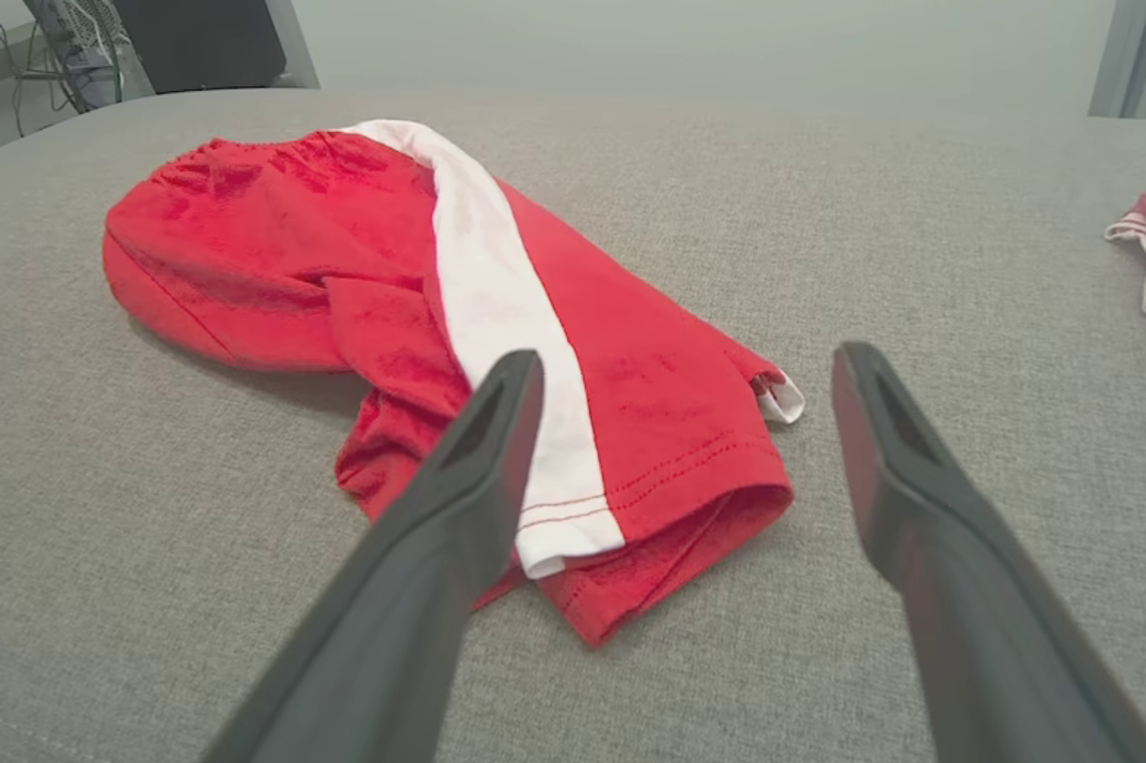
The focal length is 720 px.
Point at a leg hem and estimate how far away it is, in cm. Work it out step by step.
Location: (679, 538)
Edge pixels: (561, 610), (777, 455)
Apparent size = √((777 - 561)² + (610 - 455)²) = 266 px
True size ≈ 7.1 cm
Distance = focal length × true size / apparent size = 720 × 7.1 / 266 = 19.2 cm
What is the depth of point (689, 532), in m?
0.203
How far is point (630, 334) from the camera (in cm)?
24.1
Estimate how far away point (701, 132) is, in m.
0.451
